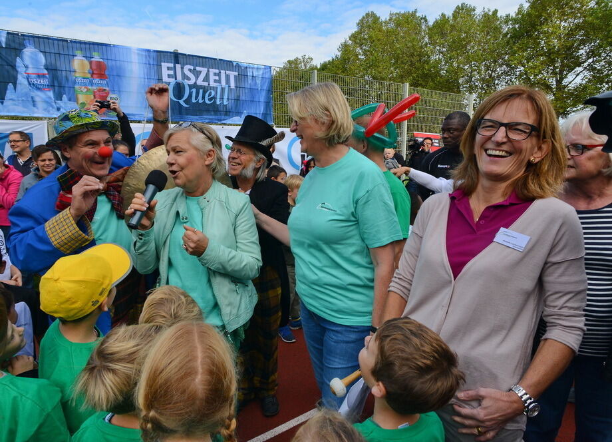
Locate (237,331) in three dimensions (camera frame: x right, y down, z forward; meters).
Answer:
(-0.41, 0.66, 2.32)

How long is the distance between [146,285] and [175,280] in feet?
2.39

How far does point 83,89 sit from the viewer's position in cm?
634

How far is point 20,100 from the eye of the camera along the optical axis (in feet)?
19.2

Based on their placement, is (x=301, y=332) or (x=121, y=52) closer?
(x=301, y=332)

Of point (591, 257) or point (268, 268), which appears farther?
point (268, 268)

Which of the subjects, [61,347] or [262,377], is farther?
[262,377]

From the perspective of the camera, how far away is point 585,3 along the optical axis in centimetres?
1864

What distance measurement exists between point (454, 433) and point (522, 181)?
98cm

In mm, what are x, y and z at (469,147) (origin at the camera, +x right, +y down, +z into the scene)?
(681, -307, 1606)

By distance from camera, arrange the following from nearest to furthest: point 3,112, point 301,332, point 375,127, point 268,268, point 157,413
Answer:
point 157,413 → point 375,127 → point 268,268 → point 301,332 → point 3,112

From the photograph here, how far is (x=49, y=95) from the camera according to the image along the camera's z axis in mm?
6059

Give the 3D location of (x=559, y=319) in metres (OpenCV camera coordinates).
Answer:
(0.86, 0.34, 1.31)

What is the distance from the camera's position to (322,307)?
2035 millimetres

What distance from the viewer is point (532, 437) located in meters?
2.14

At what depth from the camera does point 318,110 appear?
6.57 feet

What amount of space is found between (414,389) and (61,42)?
23.6 feet

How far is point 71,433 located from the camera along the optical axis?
1.63 m

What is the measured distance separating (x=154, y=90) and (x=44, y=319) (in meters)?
1.93

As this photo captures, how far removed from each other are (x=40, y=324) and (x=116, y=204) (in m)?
1.37

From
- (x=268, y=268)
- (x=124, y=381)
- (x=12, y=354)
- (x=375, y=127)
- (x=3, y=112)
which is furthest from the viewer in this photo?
(x=3, y=112)

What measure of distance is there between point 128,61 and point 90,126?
5.39 metres

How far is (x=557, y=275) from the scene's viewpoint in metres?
1.29
